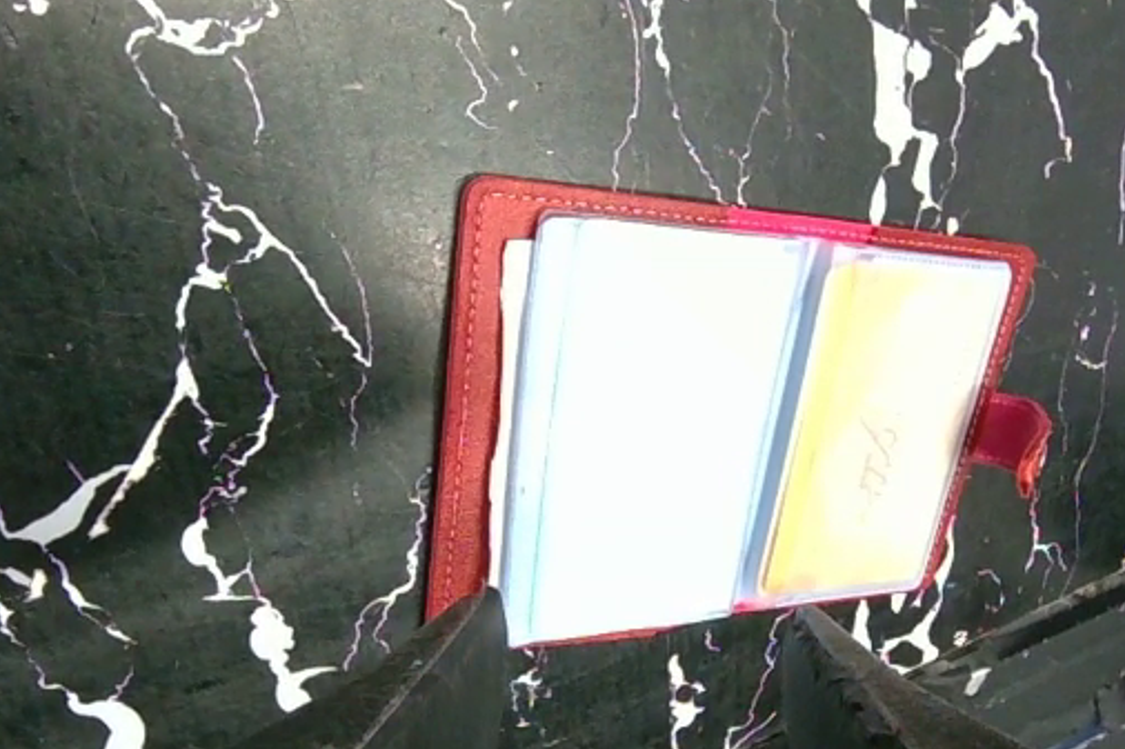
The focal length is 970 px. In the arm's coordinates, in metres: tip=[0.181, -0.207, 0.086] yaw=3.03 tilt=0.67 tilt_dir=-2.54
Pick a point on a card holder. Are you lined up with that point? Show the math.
Card holder: pixel (479, 403)
Spot straight below the gripper: (473, 458)
Offset right in the image ≈ 0.003 m
Offset up in the image ≈ 0.012 m
Image right, in the arm's axes = (cos(yaw), sin(yaw)) = (cos(3.03), sin(3.03)) = (-0.994, 0.111)
Image up, in the arm's axes = (-sin(yaw), cos(yaw)) = (-0.111, -0.994)
Move = offset right × image right + offset up × image up = 0.003 × (-0.994, 0.111) + 0.012 × (-0.111, -0.994) = (-0.004, -0.012) m
Goal = tip + move = (0.181, -0.207) + (-0.004, -0.012) = (0.177, -0.219) m
Length of the move = √((-0.004)² + (-0.012)²) = 0.013 m
Lined up (within 0.02 m)? 0.013 < 0.02, so yes
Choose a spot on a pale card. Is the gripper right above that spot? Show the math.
Pale card: pixel (661, 425)
Spot straight below the gripper: (473, 458)
Offset right in the image ≈ 0.044 m
Offset up in the image ≈ 0.000 m
Image right, in the arm's axes = (cos(yaw), sin(yaw)) = (cos(3.03), sin(3.03)) = (-0.994, 0.111)
Image up, in the arm's axes = (-sin(yaw), cos(yaw)) = (-0.111, -0.994)
Move = offset right × image right + offset up × image up = 0.044 × (-0.994, 0.111) + 0.000 × (-0.111, -0.994) = (-0.044, 0.005) m
Goal = tip + move = (0.181, -0.207) + (-0.044, 0.005) = (0.137, -0.202) m
Length of the move = √((-0.044)² + 0.005²) = 0.044 m
Lined up (within 0.02 m)? 0.044 ≥ 0.02, so no
